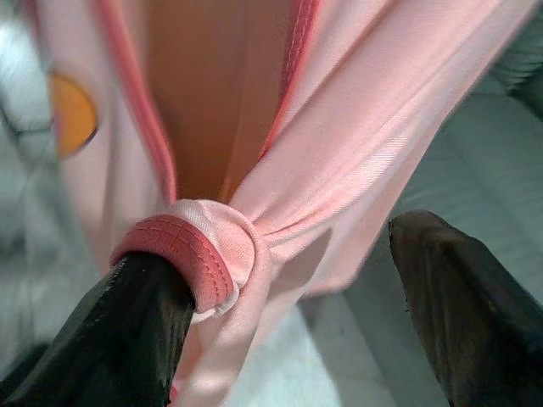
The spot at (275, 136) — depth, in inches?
4 inches

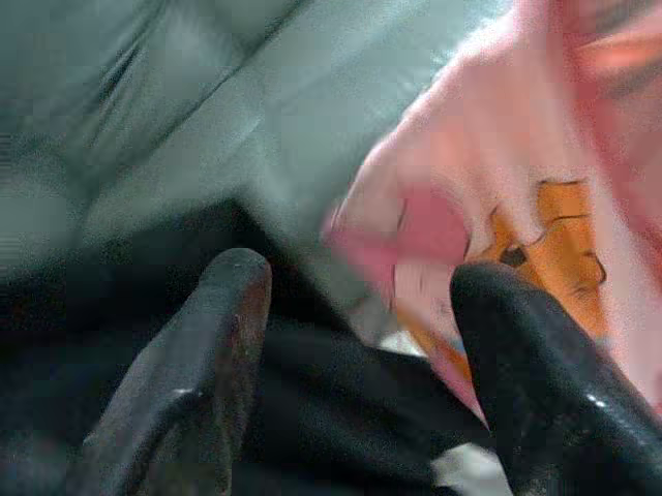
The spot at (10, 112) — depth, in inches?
33 inches

